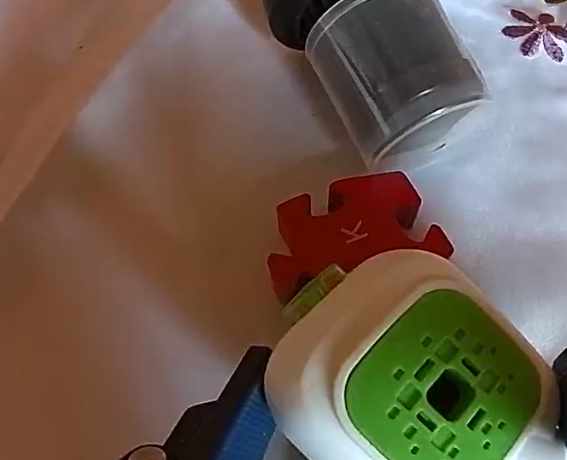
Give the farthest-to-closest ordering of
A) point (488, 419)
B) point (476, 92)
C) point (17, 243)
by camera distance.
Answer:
point (17, 243) → point (476, 92) → point (488, 419)

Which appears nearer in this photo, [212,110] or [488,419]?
[488,419]

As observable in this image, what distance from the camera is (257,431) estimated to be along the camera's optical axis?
10.1 centimetres

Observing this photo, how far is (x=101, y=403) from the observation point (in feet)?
0.43

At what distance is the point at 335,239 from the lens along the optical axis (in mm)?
134

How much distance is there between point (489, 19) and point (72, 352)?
18.5 centimetres

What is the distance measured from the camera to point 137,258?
0.485ft

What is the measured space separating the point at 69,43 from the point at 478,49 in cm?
15.6

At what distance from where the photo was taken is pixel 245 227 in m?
0.15

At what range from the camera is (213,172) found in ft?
0.52

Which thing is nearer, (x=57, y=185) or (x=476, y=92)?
(x=476, y=92)

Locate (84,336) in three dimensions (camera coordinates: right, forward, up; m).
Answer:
(-0.057, 0.139, -0.029)

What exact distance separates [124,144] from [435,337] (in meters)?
0.12

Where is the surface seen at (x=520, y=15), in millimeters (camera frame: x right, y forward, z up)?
(90, 180, 86)

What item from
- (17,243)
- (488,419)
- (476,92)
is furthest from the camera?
(17,243)

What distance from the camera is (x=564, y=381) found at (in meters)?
0.09

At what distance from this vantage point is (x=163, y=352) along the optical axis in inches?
5.37

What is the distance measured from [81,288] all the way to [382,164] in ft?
0.32

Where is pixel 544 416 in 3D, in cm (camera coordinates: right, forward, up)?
(5.0, 9.0, -3.8)

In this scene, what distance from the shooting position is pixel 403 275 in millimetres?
98

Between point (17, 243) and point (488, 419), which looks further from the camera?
point (17, 243)

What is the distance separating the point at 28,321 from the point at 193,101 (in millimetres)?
86

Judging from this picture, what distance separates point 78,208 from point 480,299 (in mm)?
119
